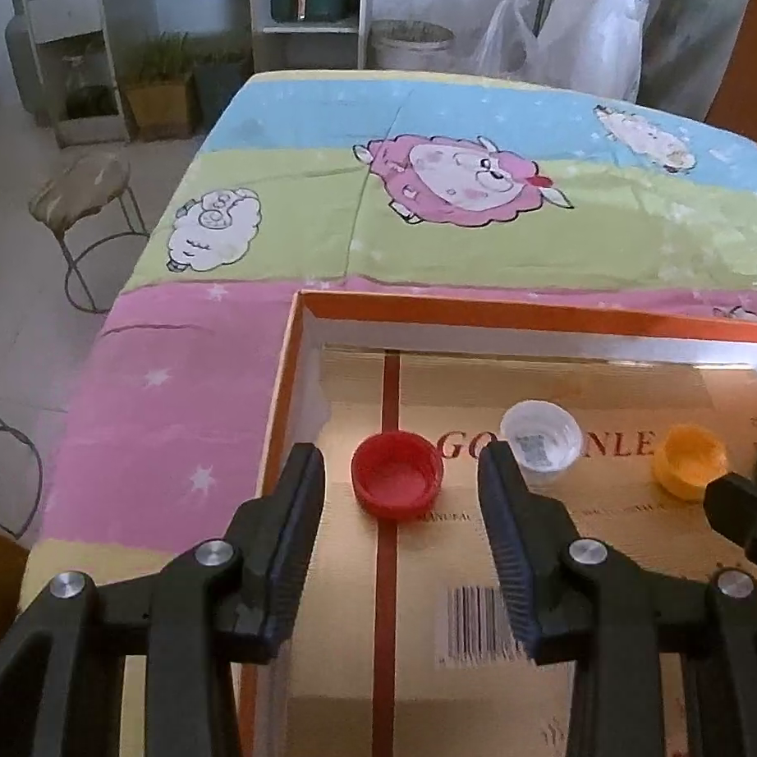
Suppose the image were accidentally flipped left-to-right. On which side of centre would the orange-rimmed box near 575,317 then be, left or right? Return JSON.
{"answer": "left"}
If this picture were rotated 90 degrees clockwise, which of the stool near 83,179 or the white cap near 541,431 would be further left? Return JSON.
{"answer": "the white cap"}
Which sideways nudge to the stool near 83,179 is the risky one with the orange cap near 690,458 nearby, right or left from the camera's view? Return JSON.
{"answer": "right"}
If I exchange the positions of the white cap near 541,431 and the stool near 83,179, which way does the white cap near 541,431 travel in this photo, left or right? Return JSON.
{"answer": "left"}
